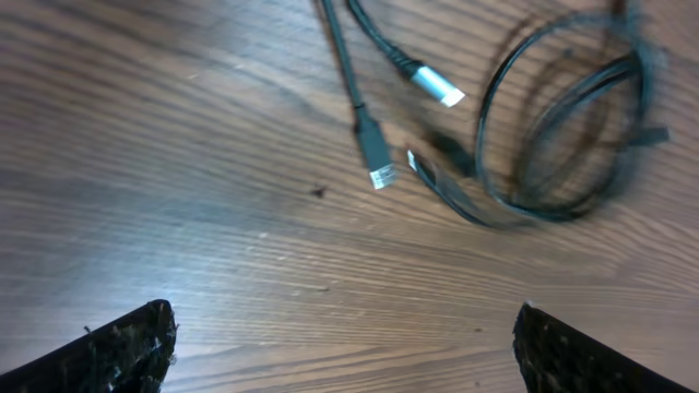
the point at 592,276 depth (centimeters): 34
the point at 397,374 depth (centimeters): 29
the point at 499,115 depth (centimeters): 22
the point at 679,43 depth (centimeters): 25
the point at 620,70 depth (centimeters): 24
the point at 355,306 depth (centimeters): 24
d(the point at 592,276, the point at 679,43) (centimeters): 21
